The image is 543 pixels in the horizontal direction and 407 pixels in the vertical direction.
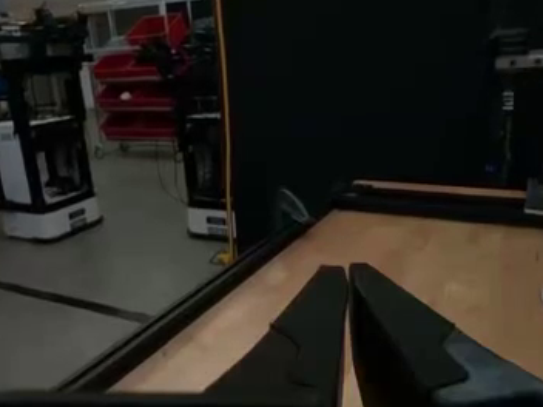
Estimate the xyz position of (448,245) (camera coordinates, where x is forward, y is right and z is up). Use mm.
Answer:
(642, 231, -55)

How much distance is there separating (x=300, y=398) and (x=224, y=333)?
1.532 feet

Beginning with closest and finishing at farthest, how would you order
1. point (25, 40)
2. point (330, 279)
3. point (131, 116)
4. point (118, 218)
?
point (330, 279) → point (25, 40) → point (118, 218) → point (131, 116)

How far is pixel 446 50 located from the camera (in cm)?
117.9

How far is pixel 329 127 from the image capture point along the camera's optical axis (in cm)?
141.3

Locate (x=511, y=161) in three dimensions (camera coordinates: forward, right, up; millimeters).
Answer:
(1132, 559, 99)

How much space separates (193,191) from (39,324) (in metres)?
1.193

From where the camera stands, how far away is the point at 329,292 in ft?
0.290

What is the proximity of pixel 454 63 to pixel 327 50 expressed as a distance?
1.133 ft

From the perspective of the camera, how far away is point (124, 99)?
483.8cm

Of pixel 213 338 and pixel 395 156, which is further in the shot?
pixel 395 156

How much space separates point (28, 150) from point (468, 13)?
9.054ft

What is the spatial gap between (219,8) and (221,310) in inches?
47.61

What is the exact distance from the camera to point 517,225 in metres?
0.684

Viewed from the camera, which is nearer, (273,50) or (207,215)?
(273,50)

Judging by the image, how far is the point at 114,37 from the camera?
199.06 inches

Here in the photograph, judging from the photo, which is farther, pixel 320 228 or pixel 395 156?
pixel 395 156

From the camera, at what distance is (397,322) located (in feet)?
0.248

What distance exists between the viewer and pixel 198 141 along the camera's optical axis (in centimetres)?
299.3

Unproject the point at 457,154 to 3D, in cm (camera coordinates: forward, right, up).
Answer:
(122.5, 46.5, 12.1)

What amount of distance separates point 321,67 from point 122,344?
3.570 ft

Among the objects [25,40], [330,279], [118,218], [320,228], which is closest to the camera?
[330,279]

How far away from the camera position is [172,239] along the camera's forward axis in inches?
122.91
